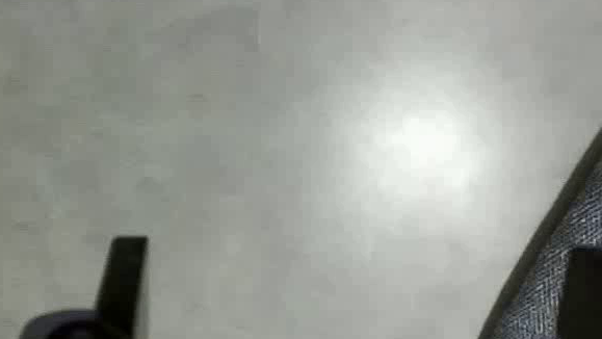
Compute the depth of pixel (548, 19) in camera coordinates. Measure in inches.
21
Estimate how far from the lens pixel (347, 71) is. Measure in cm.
54
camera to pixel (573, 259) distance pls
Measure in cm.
16
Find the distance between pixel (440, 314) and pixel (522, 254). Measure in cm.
8
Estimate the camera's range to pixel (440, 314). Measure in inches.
25
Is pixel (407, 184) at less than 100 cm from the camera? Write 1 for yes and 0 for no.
1
